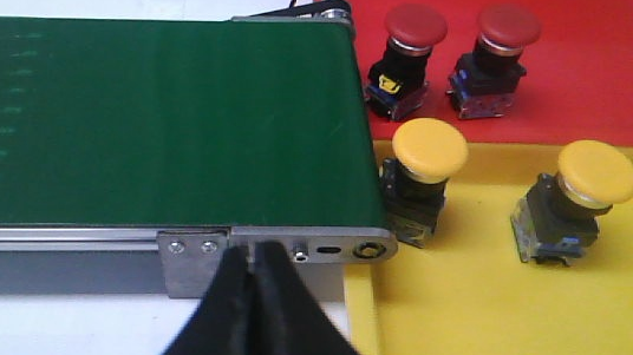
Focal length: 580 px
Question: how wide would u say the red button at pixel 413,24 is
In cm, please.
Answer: 3.6

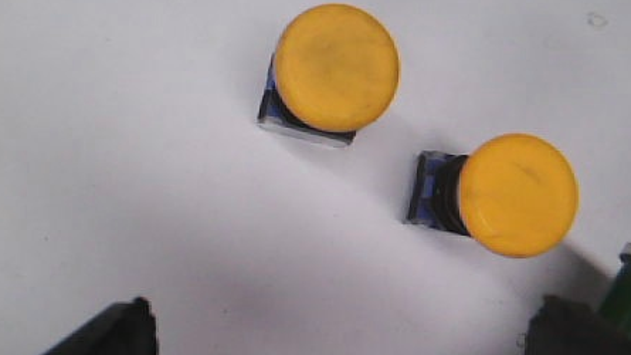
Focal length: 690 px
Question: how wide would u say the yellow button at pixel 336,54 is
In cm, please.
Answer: 3.7

